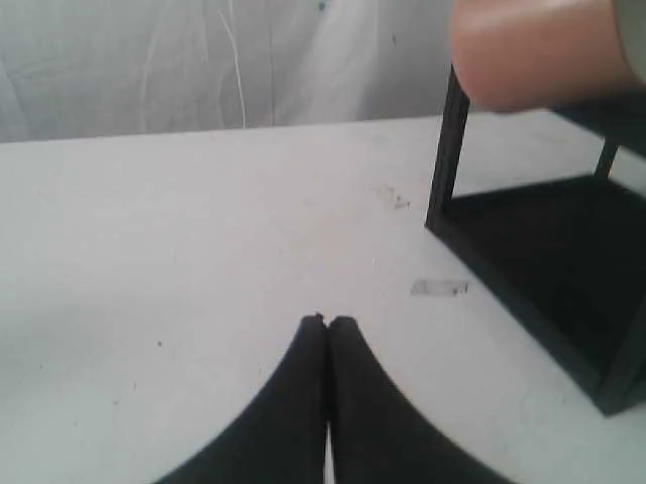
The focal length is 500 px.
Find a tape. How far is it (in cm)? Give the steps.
Position in the image: (441, 287)
Endpoints: (412, 287), (468, 287)
Size in pixels = 468 − 412 = 56 px
Physical size ≈ 4.7 cm
Distance from the camera = focal length × physical size / size in pixels = 500 × 4.7 / 56 = 42.0 cm
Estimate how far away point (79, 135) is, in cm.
70.0
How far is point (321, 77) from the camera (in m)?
0.765
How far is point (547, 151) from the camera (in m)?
0.706
